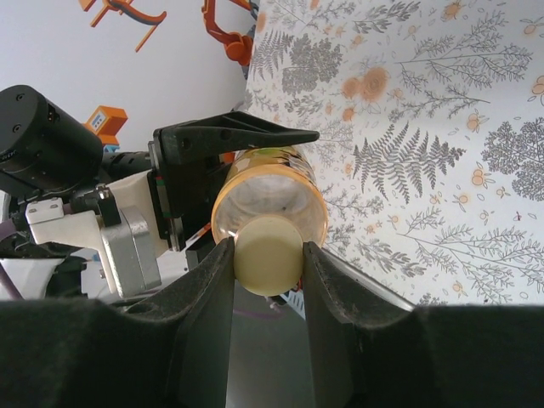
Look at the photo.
**Question:** At which pixel can you see a pale cap, and how far away, in cm?
**Answer:** <268, 253>, 14 centimetres

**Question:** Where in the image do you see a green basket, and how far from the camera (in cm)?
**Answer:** not in frame

**Question:** Where along the depth axis is the spot at <304, 388>, counting from the camera? Give it in cm.
**Answer:** 56 centimetres

